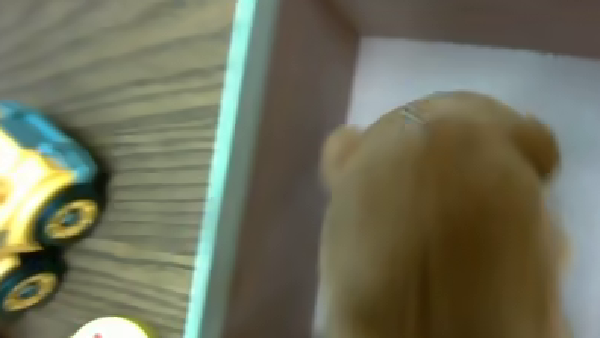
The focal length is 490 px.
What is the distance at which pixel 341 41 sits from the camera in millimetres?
185

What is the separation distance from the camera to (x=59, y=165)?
0.226m

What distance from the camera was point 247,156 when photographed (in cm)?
13.3

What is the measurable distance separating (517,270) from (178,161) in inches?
6.67

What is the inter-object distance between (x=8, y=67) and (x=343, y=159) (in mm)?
228

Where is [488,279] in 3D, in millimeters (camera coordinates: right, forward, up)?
(45, 111, -26)

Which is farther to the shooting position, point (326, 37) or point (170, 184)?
point (170, 184)

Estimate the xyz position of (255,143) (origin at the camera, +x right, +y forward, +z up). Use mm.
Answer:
(-12, 136, 7)

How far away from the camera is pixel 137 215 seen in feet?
0.805

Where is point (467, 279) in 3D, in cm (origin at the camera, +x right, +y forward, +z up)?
(4.0, 11.2, -2.6)

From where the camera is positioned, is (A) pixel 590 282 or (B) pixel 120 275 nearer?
(A) pixel 590 282

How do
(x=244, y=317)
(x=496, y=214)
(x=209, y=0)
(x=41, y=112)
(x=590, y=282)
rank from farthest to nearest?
(x=41, y=112) → (x=209, y=0) → (x=590, y=282) → (x=244, y=317) → (x=496, y=214)

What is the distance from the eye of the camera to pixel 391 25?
18.3 cm

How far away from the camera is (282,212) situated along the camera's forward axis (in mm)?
159

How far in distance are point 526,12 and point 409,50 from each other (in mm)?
58

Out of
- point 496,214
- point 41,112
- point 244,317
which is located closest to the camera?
point 496,214

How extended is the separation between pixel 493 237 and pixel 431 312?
0.93 inches

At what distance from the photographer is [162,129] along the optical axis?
0.243 meters

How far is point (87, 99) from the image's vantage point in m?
0.260

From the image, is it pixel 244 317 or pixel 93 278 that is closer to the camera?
pixel 244 317

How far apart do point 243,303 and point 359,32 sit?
0.117 metres

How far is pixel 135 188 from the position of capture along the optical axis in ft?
0.809

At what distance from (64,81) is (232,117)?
0.175 m
